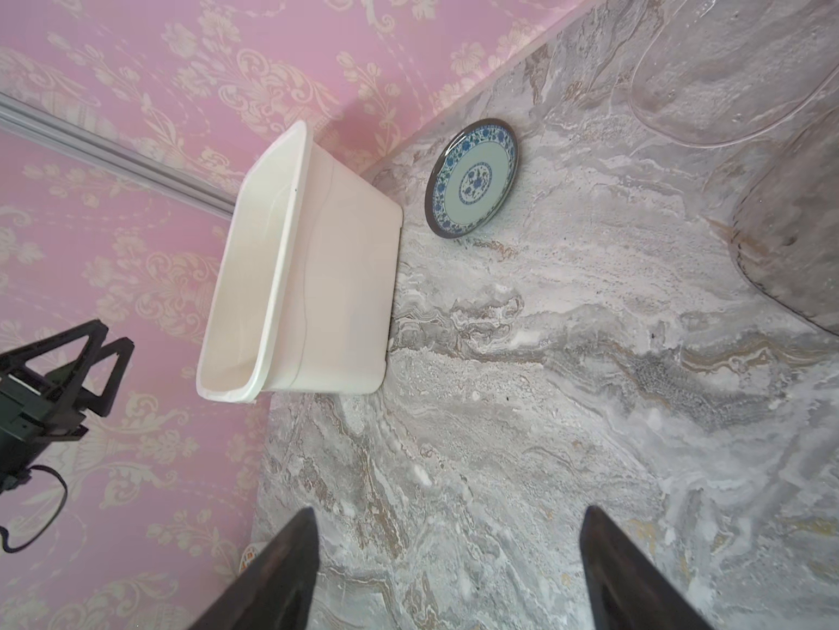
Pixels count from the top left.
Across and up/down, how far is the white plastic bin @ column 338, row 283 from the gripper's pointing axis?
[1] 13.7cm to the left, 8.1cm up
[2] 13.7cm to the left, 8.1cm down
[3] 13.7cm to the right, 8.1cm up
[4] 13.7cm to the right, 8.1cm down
[2]
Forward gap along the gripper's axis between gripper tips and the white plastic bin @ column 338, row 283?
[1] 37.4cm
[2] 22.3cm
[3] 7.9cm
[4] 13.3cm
[1]
